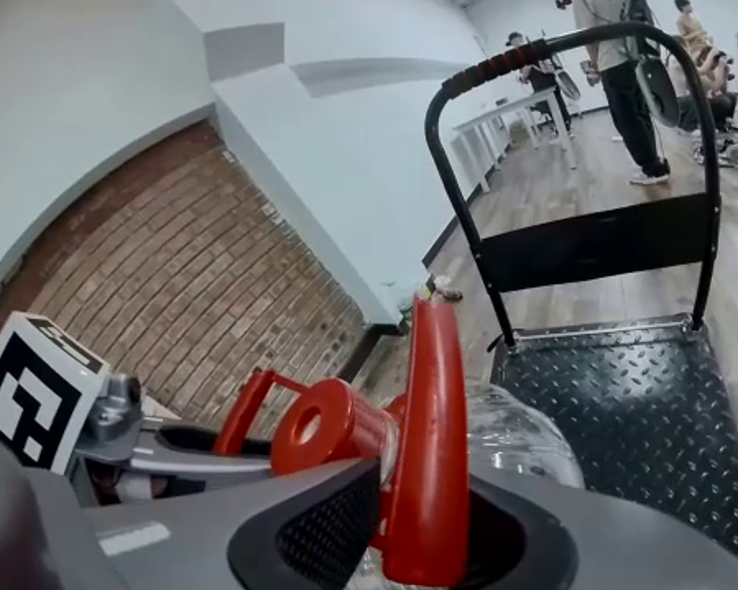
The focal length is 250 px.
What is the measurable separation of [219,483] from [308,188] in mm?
1064

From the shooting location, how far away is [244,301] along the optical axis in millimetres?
973

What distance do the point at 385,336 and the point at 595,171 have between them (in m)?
2.112

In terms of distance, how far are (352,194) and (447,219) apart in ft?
3.655

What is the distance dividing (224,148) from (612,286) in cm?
168.3

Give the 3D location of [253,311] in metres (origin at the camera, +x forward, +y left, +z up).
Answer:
(0.993, 0.476, -0.058)

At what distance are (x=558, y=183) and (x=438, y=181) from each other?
99.2cm

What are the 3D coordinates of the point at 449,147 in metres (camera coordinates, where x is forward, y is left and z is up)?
(2.154, -0.718, 1.431)

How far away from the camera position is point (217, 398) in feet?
2.777

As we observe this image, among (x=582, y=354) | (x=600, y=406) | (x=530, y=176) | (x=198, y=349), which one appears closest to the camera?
(x=600, y=406)

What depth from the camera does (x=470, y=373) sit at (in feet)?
2.717

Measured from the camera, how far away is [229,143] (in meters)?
0.958

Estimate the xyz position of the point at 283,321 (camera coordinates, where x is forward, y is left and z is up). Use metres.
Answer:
(1.066, 0.375, -0.108)

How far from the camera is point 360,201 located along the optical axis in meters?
1.166

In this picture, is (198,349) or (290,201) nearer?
(198,349)

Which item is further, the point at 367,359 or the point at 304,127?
the point at 367,359

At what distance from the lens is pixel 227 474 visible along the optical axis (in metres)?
0.106

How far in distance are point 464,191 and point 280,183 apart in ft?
6.035

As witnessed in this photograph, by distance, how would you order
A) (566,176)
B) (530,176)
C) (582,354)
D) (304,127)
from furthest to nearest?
(530,176)
(566,176)
(304,127)
(582,354)

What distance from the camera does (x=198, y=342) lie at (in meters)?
0.840

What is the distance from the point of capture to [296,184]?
0.971m

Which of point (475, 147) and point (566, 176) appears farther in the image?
point (475, 147)

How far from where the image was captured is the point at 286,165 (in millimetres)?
952
